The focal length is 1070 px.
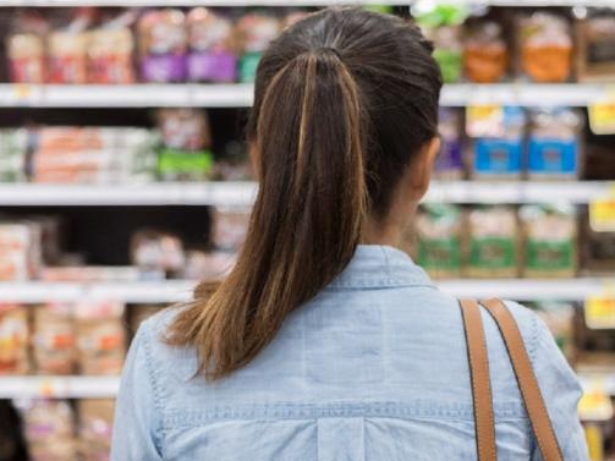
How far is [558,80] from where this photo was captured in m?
3.29

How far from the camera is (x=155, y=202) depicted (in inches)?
129

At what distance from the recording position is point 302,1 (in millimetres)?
3211

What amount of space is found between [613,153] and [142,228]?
5.50ft

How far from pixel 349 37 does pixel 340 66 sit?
6 centimetres

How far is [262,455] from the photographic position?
3.55ft

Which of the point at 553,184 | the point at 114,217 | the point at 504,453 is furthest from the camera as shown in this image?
the point at 114,217

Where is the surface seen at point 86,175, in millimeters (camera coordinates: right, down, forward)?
(-684, -170, 3348)

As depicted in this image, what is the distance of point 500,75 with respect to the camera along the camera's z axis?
3.33 metres

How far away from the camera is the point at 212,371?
3.61 feet

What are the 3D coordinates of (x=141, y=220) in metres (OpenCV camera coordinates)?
(-0.60, -0.03, 3.87)

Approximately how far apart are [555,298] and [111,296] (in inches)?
54.8

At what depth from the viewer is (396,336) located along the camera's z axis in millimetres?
1112

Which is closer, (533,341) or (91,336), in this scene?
(533,341)

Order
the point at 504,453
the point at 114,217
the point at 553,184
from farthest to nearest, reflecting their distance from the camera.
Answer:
the point at 114,217 > the point at 553,184 > the point at 504,453

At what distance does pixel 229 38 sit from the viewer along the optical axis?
11.0 ft

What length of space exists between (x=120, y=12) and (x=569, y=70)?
4.83ft

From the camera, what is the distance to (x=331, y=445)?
3.54 feet

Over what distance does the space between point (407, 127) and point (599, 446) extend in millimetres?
2413

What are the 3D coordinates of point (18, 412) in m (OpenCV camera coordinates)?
(-0.98, 0.62, 3.66)

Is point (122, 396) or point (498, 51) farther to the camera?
point (498, 51)

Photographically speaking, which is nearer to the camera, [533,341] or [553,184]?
[533,341]

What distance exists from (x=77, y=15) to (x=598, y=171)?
1778mm
